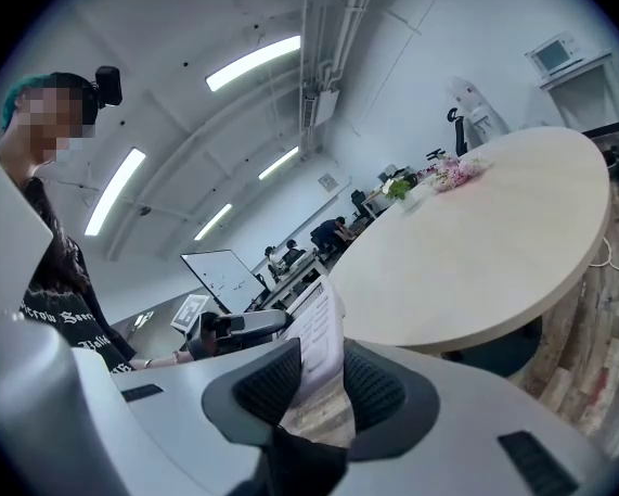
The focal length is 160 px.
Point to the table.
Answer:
[480,240]

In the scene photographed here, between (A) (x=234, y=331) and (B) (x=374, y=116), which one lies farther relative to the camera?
(B) (x=374, y=116)

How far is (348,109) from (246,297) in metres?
4.46

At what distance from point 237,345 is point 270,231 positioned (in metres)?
5.14

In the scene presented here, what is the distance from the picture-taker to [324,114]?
131.37 inches

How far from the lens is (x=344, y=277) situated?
1.977ft

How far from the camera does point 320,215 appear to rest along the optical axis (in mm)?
5246

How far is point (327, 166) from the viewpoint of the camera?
17.450 feet

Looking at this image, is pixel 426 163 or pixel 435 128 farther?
pixel 426 163

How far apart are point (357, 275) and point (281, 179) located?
5.40 meters

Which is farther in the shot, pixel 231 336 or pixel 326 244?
pixel 326 244

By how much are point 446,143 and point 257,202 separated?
5086 millimetres

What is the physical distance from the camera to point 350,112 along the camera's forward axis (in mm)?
3237

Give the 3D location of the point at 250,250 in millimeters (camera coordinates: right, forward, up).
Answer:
(-1879, 5130, -57)

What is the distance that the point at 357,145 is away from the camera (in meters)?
3.97

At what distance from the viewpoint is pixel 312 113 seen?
3111 millimetres

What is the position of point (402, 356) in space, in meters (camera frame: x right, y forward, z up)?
(0.049, 0.068, -0.057)

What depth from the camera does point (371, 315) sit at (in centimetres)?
29.2
